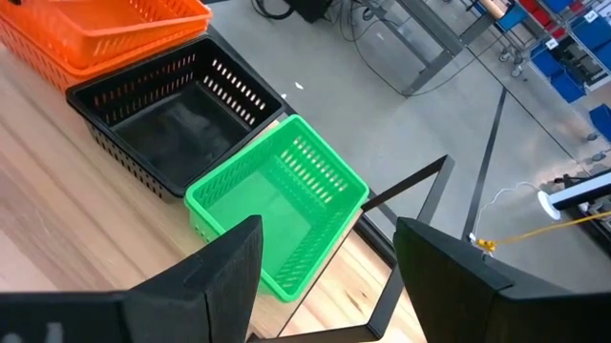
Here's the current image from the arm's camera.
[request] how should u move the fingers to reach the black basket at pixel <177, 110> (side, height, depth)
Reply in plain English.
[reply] It needs 5.7 in left, 0.1 in up and 9.3 in forward.
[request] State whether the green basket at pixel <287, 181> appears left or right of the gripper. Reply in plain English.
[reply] For the green basket at pixel <287, 181>, it's left.
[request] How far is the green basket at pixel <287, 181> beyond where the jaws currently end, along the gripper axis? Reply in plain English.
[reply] 9.2 in.
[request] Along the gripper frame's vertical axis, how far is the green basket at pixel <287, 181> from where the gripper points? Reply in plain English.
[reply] For the arm to point straight at the green basket at pixel <287, 181>, its up/down shift in the tool frame is 3.1 in down.
